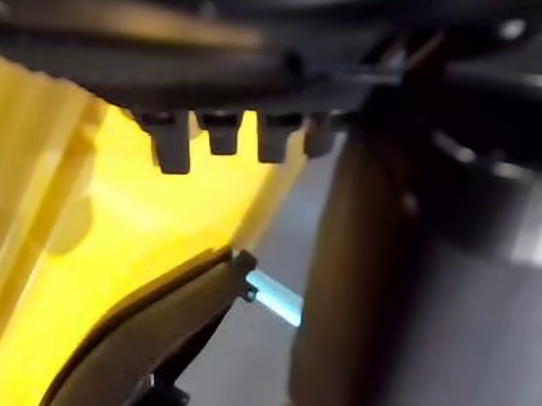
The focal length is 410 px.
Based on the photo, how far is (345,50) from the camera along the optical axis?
0.170ft

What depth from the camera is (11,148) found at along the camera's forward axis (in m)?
0.10

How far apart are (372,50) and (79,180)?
93 millimetres

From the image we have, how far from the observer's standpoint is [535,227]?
0.04m

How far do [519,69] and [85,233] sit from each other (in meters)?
0.12

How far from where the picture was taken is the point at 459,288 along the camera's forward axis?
46 mm

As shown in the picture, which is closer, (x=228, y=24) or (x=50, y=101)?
(x=228, y=24)

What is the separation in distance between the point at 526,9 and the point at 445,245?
2.7 cm

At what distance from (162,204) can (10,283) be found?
7.3 centimetres

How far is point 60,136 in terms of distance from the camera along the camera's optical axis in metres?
0.10

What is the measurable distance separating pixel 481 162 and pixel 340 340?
2.8cm

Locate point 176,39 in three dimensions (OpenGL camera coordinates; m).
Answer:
(-0.011, 0.019, -0.048)

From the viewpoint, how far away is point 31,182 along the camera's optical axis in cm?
10.4

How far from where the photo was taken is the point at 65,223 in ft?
0.39

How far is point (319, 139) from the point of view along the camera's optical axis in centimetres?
11.2

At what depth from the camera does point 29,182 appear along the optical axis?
0.340 ft

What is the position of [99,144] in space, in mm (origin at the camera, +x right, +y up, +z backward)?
(-50, 17, -118)

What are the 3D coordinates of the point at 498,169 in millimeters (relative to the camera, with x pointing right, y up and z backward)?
(22, 3, -44)

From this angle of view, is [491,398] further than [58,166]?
No

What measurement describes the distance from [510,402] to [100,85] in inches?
2.70

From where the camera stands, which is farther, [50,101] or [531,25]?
[50,101]
